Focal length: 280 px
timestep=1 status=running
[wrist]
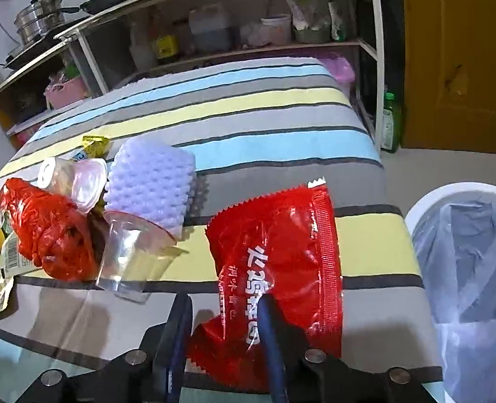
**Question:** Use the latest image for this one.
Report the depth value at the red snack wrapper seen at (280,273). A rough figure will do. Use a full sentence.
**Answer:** The depth of the red snack wrapper seen at (280,273) is 4 in.

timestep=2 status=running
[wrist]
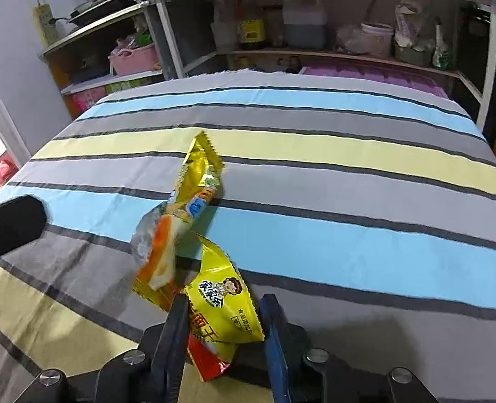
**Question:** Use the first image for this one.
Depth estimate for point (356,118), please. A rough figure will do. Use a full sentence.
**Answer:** Measured from the camera, point (356,118) is 10 in away.

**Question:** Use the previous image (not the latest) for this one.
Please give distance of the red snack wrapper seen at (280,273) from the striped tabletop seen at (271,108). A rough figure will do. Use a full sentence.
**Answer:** The red snack wrapper seen at (280,273) and the striped tabletop seen at (271,108) sit about 9 in from each other.

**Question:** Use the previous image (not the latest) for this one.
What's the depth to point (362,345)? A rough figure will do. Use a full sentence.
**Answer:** The camera depth at point (362,345) is 4 in.

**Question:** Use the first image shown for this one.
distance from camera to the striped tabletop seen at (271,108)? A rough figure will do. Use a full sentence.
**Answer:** In camera coordinates, the striped tabletop seen at (271,108) has a depth of 11 in.

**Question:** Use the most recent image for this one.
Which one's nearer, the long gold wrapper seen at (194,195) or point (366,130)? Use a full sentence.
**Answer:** Weighing the long gold wrapper seen at (194,195) against point (366,130) for camera distance, the nearer is the long gold wrapper seen at (194,195).

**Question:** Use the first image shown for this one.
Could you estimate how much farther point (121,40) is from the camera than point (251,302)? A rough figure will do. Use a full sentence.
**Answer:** From the camera, point (121,40) is more distant than point (251,302) by 37 in.

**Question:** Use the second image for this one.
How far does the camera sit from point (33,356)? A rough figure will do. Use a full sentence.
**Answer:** From where the picture was taken, point (33,356) is about 5 in away.

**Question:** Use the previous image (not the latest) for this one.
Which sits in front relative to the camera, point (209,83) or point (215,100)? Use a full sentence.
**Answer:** When point (209,83) and point (215,100) are compared by distance to the camera, the closer is point (215,100).

